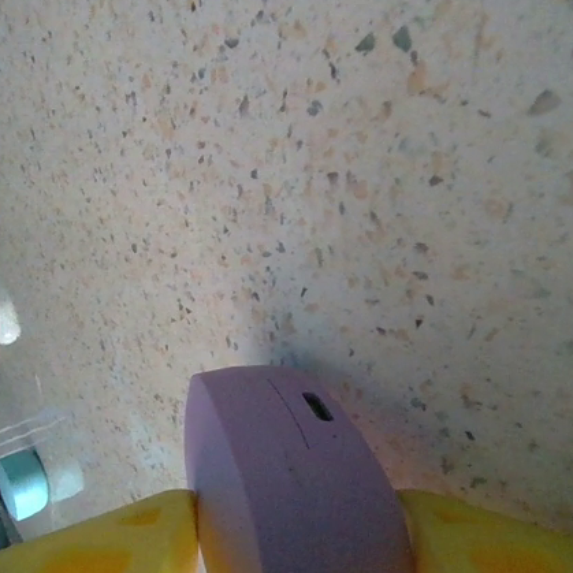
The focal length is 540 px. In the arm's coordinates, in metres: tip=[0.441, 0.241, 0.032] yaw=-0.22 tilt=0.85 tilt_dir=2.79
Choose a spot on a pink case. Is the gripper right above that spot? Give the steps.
Pink case: pixel (302, 531)
Spot straight below the gripper: (295, 517)
Offset right in the picture ≈ 0.016 m
Offset up in the picture ≈ 0.015 m (as if seen from straight overhead; perspective puts the point's pixel below the landing spot)
Picture right, in the arm's axes = (cos(yaw), sin(yaw)) = (cos(-0.22), sin(-0.22)) = (0.976, -0.218)
Picture up, in the arm's axes = (-sin(yaw), cos(yaw)) = (0.218, 0.976)
Move = offset right × picture right + offset up × picture up = 0.016 × (0.976, -0.218) + 0.015 × (0.218, 0.976) = (0.019, 0.011) m
New position = tip + move = (0.441, 0.241) + (0.019, 0.011) = (0.460, 0.252) m
Distance to move = √(0.019² + 0.011²) = 0.022 m
Lined up (within 0.02 m)? 0.022 ≥ 0.02, so no
